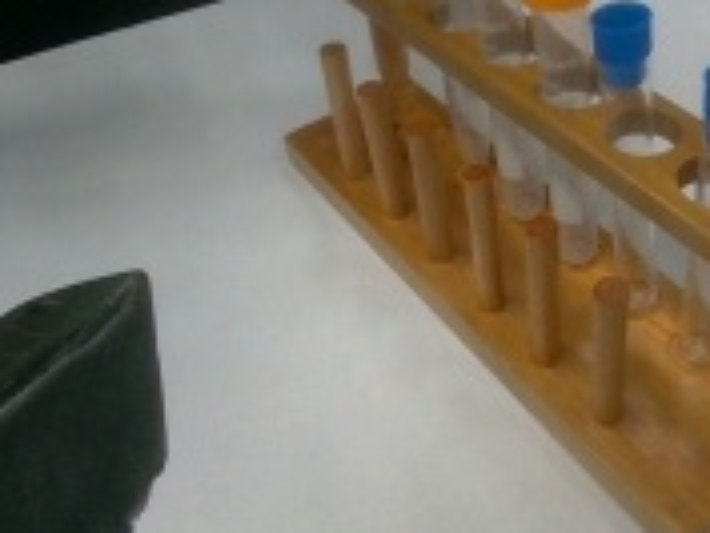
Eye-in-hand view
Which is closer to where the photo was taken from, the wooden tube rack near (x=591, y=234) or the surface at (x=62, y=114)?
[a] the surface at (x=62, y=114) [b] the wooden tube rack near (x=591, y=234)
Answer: [b] the wooden tube rack near (x=591, y=234)
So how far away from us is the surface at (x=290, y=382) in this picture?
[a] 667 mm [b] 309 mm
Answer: [b] 309 mm
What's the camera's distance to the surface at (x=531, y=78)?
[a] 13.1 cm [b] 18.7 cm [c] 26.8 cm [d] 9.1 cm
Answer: [c] 26.8 cm
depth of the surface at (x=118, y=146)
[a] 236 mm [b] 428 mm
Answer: [b] 428 mm
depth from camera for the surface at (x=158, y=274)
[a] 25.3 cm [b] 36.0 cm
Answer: [b] 36.0 cm
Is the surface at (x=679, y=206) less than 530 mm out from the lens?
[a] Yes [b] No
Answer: [a] Yes
